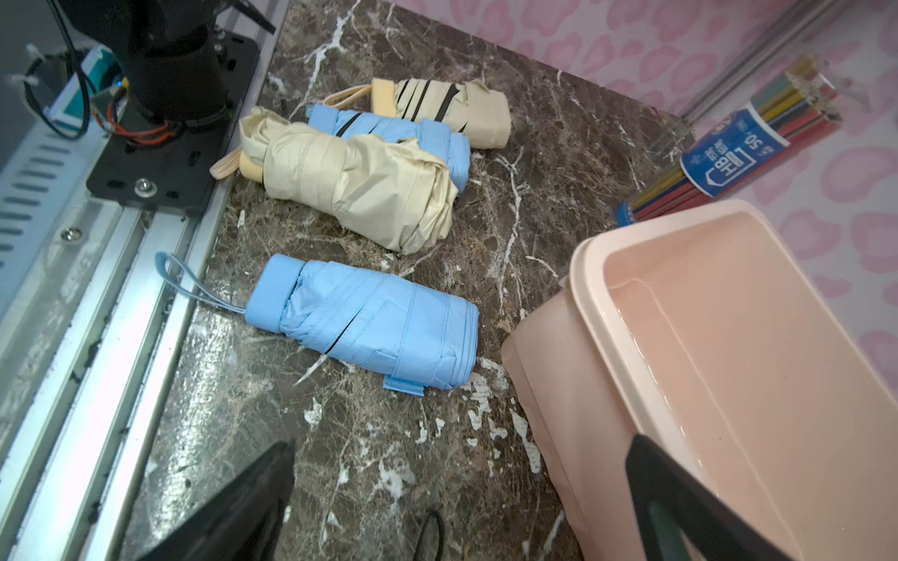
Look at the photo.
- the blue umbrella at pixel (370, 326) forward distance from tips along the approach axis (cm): 12
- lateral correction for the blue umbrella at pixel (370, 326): left
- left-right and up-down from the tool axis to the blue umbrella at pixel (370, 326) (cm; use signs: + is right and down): -6, 4
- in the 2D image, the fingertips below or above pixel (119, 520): above
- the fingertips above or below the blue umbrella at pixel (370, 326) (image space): below
